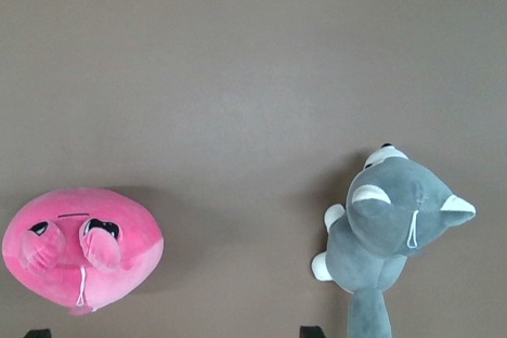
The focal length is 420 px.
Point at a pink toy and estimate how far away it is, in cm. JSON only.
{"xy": [79, 246], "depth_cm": 44.3}
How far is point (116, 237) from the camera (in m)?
0.44
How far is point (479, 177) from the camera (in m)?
0.62
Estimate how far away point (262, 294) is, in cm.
61.8
